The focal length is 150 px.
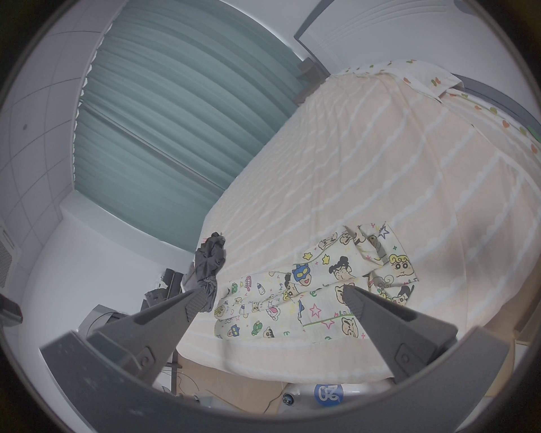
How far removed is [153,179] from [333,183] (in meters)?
2.160

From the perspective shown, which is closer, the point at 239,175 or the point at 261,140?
the point at 239,175

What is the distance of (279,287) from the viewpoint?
366 millimetres

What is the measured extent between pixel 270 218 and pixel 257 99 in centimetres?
136.1

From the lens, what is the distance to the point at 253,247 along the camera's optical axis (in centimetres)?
57.5

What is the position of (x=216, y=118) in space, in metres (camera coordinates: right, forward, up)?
(-0.560, 1.299, 1.025)

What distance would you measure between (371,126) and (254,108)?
1387 millimetres

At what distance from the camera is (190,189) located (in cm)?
179.9

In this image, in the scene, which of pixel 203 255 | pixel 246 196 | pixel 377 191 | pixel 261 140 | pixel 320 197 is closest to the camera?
pixel 377 191

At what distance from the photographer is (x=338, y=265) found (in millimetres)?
248

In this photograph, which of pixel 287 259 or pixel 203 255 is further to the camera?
pixel 203 255

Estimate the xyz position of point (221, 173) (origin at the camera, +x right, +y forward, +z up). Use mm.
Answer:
(-605, 1735, 535)

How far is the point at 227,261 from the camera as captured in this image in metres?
0.708

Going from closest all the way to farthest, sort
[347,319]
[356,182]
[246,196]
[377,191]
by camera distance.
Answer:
[347,319], [377,191], [356,182], [246,196]

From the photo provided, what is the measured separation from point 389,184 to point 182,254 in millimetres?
3115

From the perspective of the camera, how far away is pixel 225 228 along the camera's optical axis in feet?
3.173

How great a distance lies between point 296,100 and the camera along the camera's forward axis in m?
1.215

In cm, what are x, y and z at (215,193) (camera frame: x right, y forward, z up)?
(-73.7, 189.8, 31.2)

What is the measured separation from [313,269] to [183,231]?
255.1cm

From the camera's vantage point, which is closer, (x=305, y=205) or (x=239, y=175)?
(x=305, y=205)

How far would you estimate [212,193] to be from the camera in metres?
1.892

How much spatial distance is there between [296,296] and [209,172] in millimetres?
1776

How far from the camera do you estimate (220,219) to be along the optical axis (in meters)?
1.174
